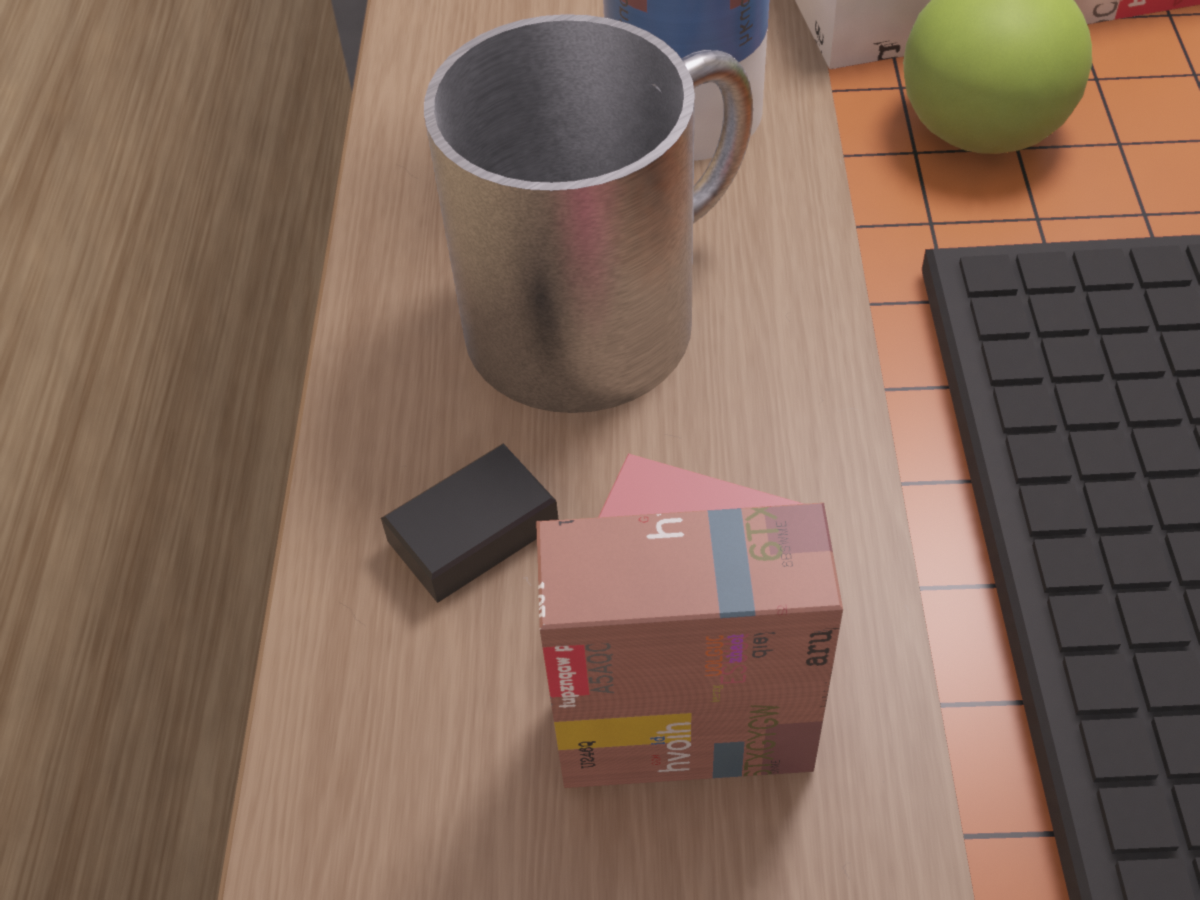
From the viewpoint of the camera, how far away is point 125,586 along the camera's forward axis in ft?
3.069

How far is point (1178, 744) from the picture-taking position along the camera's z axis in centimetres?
36.6

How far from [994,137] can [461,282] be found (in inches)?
7.93

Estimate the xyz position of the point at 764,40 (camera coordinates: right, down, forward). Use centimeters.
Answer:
(6.0, -14.9, 51.6)

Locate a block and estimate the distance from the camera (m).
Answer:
(469,521), 0.421 m

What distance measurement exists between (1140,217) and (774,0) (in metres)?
0.182

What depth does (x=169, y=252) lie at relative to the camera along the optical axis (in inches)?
40.87

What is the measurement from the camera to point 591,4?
598 mm

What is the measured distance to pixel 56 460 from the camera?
83.2cm

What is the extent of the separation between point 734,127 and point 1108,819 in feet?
0.801

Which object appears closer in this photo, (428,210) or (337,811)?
(337,811)

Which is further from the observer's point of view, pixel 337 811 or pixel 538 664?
pixel 538 664

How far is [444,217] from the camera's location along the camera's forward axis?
429 mm

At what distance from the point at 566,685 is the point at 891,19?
33.2 centimetres

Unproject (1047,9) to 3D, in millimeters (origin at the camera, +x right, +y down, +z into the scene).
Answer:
(154, -151, 486)

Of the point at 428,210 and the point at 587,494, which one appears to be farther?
the point at 428,210

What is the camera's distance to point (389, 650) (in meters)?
0.413

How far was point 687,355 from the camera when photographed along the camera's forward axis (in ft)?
1.565
